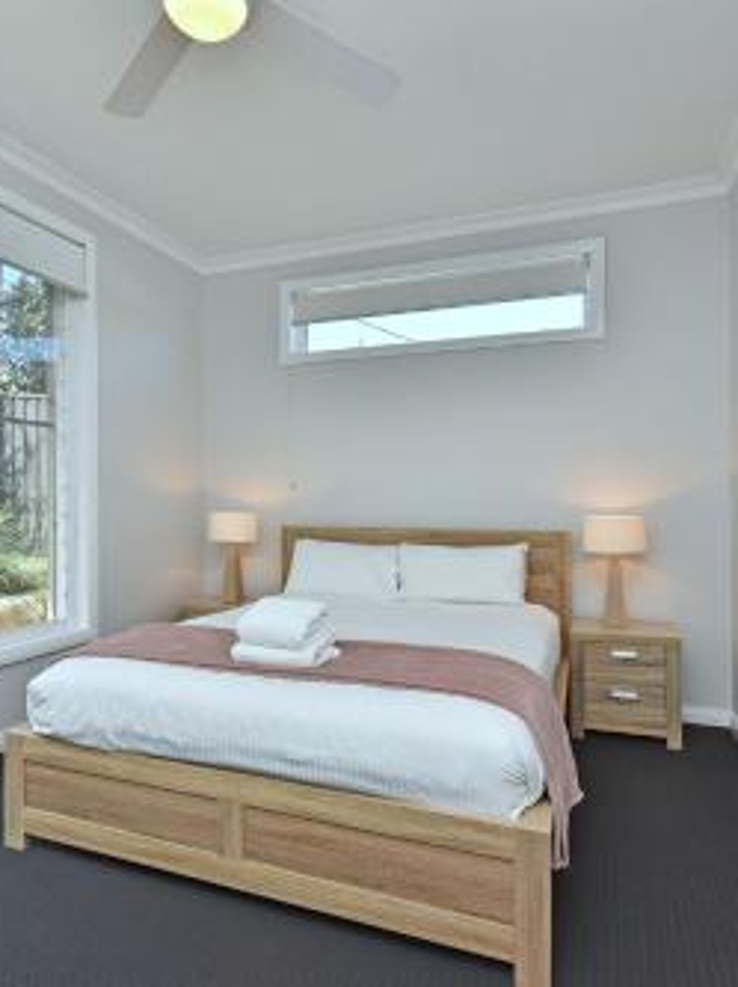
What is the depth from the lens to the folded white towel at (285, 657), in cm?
228.7
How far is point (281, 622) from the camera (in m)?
2.31
